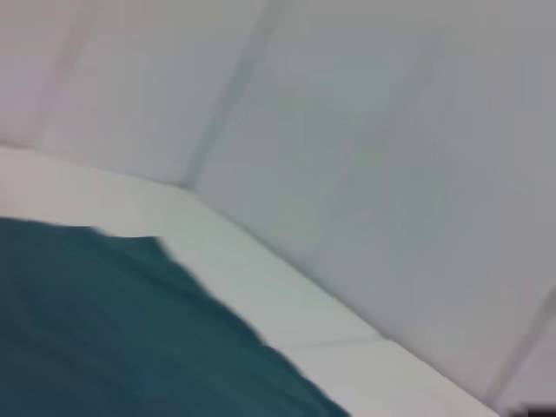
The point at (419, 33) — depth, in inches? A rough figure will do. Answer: 37 inches
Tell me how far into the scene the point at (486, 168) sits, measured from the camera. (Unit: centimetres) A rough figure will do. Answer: 85 centimetres
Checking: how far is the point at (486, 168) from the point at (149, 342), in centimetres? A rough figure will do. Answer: 61 centimetres
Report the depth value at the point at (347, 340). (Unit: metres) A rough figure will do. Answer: 0.78 metres
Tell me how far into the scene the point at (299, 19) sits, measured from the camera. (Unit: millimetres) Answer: 1107 millimetres
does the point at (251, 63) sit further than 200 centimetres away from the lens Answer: no
